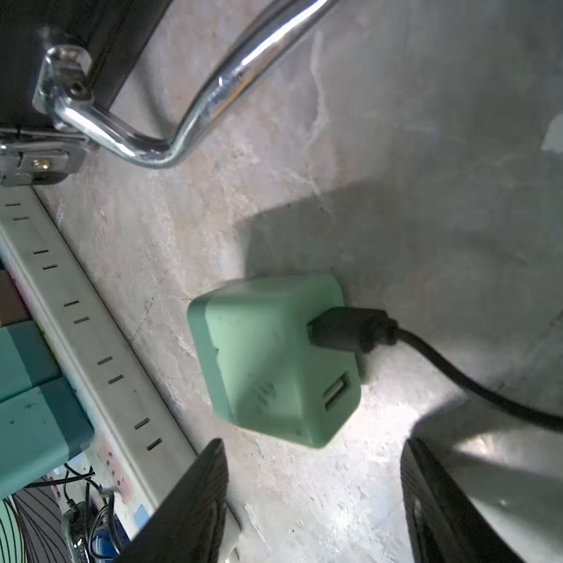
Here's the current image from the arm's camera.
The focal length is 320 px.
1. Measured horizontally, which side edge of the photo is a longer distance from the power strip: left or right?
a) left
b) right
b
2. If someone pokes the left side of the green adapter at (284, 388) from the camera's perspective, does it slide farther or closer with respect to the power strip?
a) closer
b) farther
b
